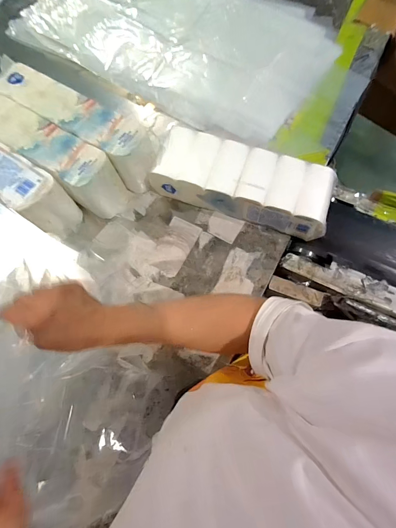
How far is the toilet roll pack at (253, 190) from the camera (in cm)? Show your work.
Endpoints: (157, 160), (329, 208)
True size ≈ 39.5 cm
Size in pixels = √((329 − 157)² + (208 − 160)²) = 179 px
Focal length ≈ 270 px
Depth = focal length × true size / size in pixels = 270 × 39.5 / 179 = 59.6 cm
